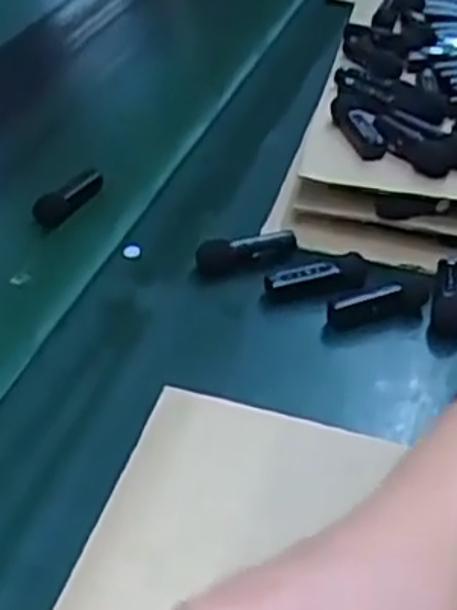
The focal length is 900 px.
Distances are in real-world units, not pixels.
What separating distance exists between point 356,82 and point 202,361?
0.893 ft

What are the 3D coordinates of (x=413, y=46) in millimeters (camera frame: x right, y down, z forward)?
(141, -196, 700)

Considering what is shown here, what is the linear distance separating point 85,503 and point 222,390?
0.093 metres

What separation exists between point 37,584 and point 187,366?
0.469ft

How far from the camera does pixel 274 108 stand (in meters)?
0.781

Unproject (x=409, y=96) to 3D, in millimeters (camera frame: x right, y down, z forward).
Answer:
(124, -142, 628)

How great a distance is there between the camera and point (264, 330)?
20.73 inches

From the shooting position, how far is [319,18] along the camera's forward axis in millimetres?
895

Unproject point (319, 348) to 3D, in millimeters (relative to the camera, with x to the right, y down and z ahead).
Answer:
(53, 26, 520)

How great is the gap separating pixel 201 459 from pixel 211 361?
2.49 inches

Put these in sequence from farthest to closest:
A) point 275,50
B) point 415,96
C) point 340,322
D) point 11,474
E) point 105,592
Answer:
point 275,50
point 415,96
point 340,322
point 11,474
point 105,592

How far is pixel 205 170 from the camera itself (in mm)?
656

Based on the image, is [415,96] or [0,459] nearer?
[0,459]

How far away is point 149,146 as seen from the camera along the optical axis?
1.588m

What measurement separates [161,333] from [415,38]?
350 mm

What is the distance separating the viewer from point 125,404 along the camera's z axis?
0.455 m

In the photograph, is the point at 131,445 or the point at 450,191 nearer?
the point at 131,445

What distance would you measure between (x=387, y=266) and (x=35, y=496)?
10.75 inches

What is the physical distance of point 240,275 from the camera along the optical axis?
0.552 meters

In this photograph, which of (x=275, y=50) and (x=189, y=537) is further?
(x=275, y=50)

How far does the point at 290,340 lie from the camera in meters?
0.520

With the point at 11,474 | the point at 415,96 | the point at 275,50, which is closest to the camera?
the point at 11,474

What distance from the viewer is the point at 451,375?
19.59 inches
